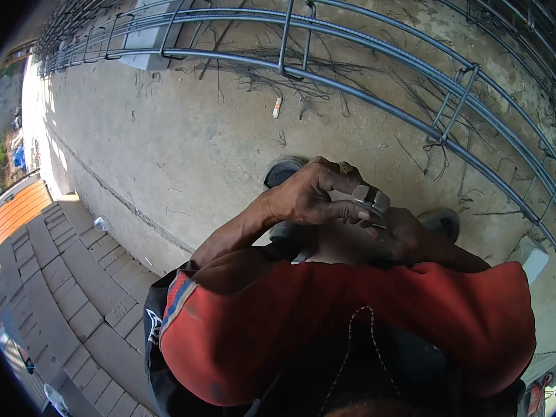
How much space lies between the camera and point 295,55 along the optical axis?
1.094 feet

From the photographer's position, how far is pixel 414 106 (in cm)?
30.1

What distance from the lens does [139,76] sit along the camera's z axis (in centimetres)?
46.4

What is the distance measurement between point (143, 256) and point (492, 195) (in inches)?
53.48

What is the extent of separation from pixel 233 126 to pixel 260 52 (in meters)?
0.179

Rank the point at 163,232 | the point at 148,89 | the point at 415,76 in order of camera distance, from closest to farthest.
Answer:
the point at 415,76, the point at 148,89, the point at 163,232

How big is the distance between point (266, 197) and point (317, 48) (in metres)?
0.305

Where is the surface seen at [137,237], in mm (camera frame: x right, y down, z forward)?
(-694, 143, 880)

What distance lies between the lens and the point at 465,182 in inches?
12.51

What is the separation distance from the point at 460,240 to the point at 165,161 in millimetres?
835

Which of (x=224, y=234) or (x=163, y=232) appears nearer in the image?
(x=224, y=234)

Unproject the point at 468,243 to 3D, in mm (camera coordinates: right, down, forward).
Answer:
(455, 88, 360)

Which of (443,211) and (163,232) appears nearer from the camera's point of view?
(443,211)

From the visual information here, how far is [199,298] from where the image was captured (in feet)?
0.356

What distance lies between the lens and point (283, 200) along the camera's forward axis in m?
0.235

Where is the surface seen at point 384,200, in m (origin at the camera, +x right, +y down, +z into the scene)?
(0.095, -0.007, 0.175)

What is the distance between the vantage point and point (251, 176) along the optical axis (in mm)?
498

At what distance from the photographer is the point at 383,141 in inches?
14.04

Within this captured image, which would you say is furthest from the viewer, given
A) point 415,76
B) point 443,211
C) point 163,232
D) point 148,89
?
point 163,232

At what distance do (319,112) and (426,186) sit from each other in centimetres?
26.4

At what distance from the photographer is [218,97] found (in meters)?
0.420

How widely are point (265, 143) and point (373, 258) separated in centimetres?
34.5
